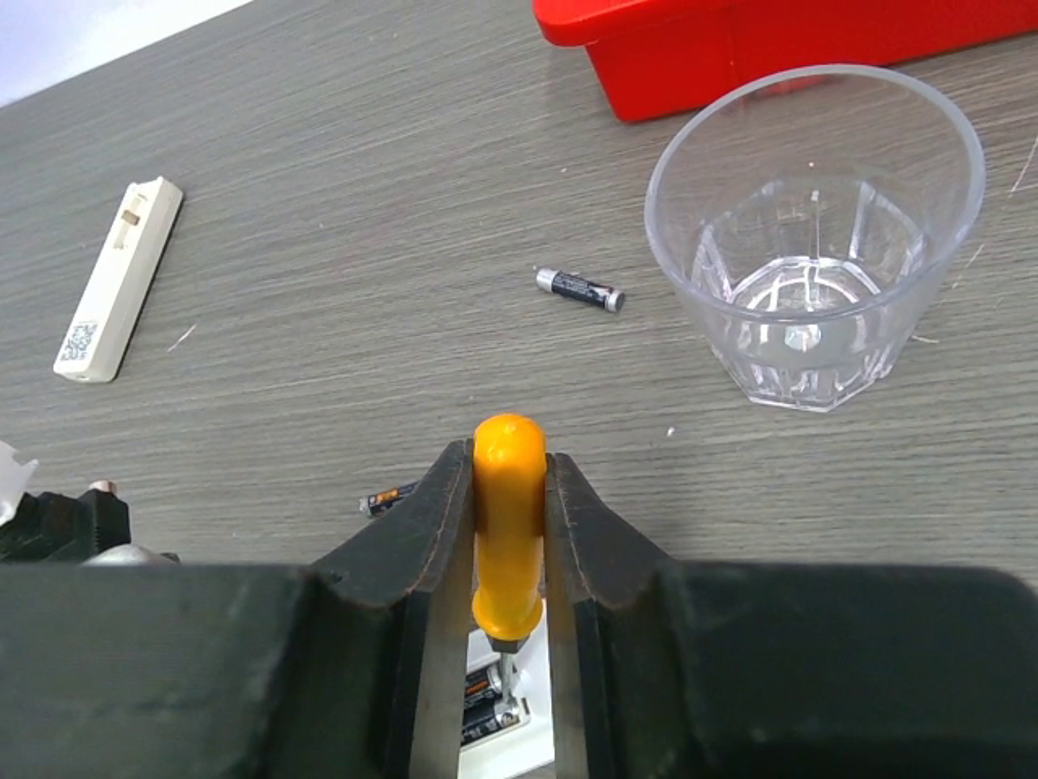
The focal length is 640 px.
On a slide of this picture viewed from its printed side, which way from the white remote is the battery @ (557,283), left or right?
Right.

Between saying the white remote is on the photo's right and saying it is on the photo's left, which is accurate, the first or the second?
The second.

